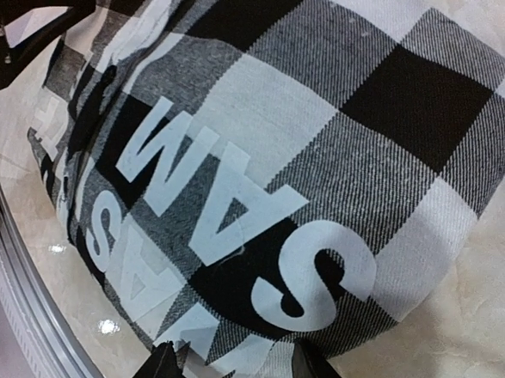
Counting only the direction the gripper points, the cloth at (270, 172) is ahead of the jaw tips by 2cm.
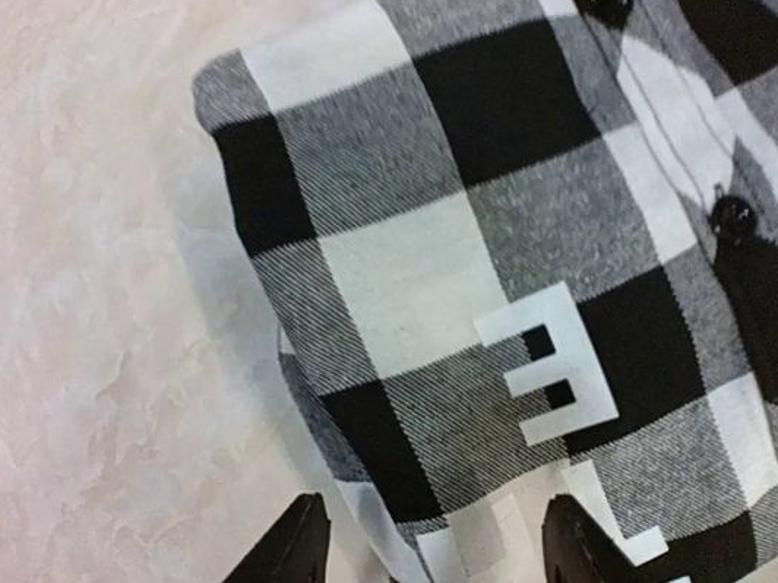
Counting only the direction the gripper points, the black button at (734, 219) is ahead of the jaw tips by 4cm.
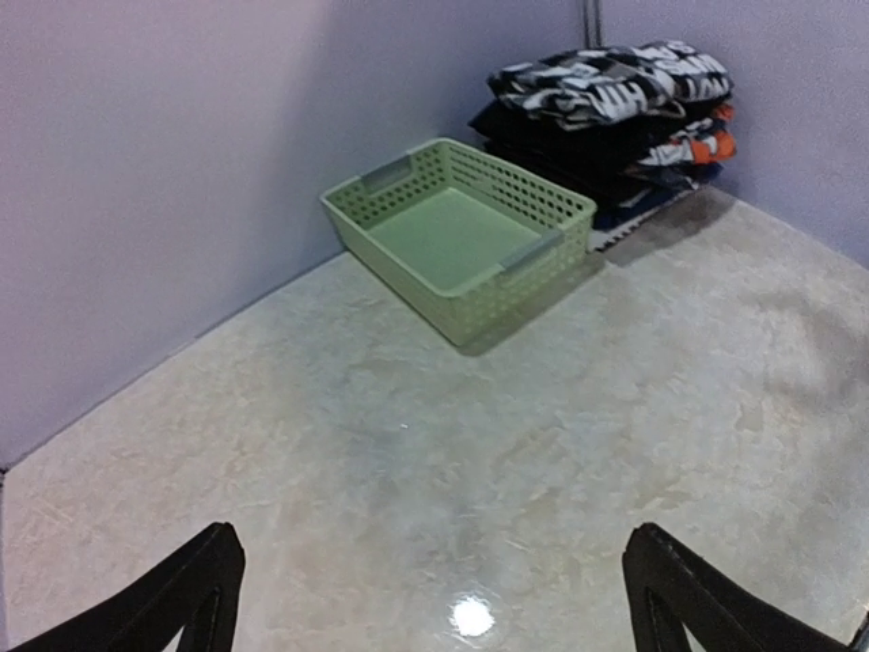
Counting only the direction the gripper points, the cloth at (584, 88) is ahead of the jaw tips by 40cm.
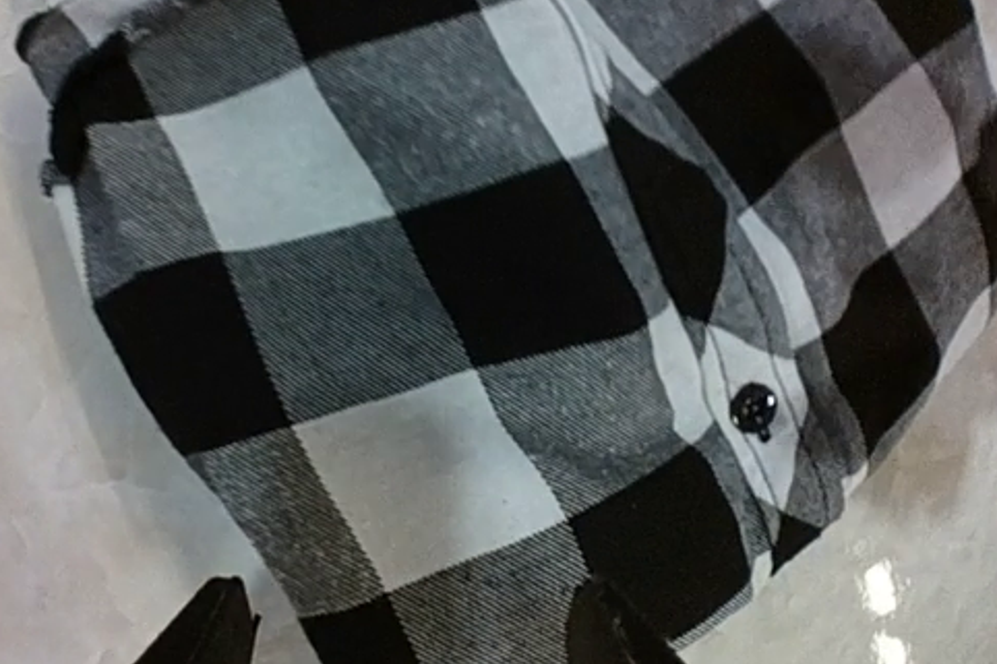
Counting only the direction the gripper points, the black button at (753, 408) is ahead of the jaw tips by 6cm.
